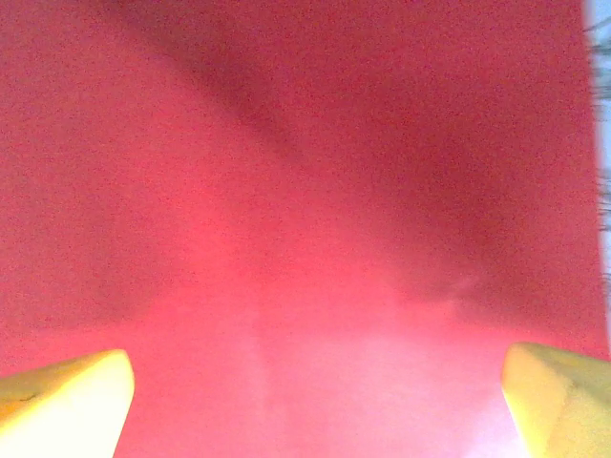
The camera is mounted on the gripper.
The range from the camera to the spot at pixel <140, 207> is 11 centimetres.
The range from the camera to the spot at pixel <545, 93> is 10 centimetres.
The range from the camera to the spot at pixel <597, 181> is 10 centimetres.
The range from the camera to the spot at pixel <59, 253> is 11 centimetres.
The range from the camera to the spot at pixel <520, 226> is 10 centimetres.
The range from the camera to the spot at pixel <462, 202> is 10 centimetres.
